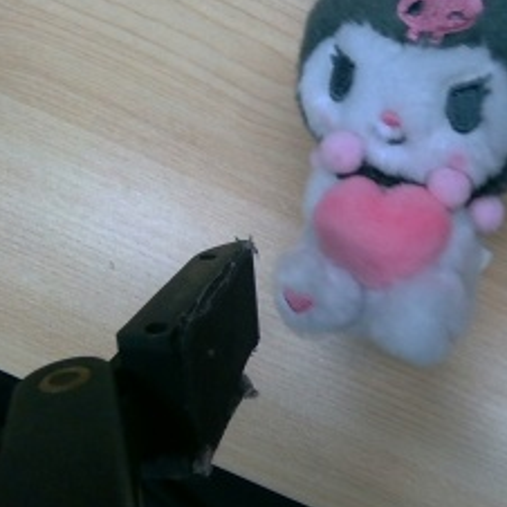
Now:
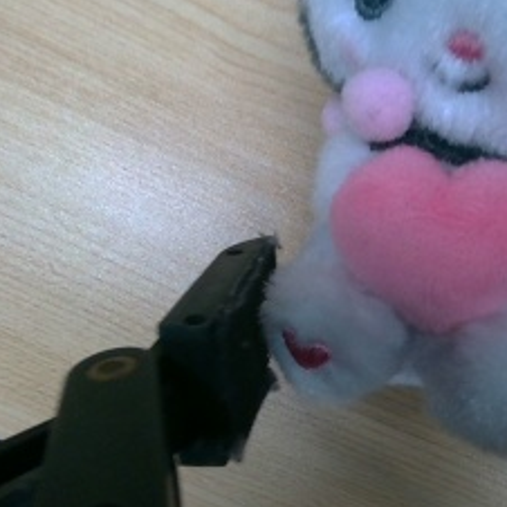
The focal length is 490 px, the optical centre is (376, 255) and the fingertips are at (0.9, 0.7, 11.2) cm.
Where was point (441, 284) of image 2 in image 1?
[376, 256]
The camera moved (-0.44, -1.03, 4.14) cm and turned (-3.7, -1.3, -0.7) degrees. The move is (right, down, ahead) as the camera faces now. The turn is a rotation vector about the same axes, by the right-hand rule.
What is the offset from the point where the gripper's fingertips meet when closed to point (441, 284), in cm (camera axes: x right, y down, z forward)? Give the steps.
Same point in image 1: (376, 256)
Lens distortion: small
With the camera's turn undone = (376, 256) rotated by (3.7, 1.3, 0.7) degrees = (387, 224)
Shift in y = 224 - 284 = -60 px
Pixels from centre = 224 - 255 = -31 px
Depth = (focal length * move down - pixels from centre * move ahead) / shift = (490 * (-1.03) - (-31) * 4.14) / (-60) = (-504.7 - (-128.34)) / (-60) = -376.36 / (-60) = 6.3 cm
Right of the camera = (x - centre x) * depth / focal length = (441 - 376) * 6.3 / 490 = 0.8 cm
Down from the camera = (y - centre y) * depth / focal length = (284 - 255) * 6.3 / 490 = 0.4 cm
Offset = (right, down, depth) - fingertips = (0.8, 0.4, 6.3) - (0.9, 0.7, 11.2) = (-0.1, -0.3, -4.9) cm
Would closing now pinch that exact spot? maybe
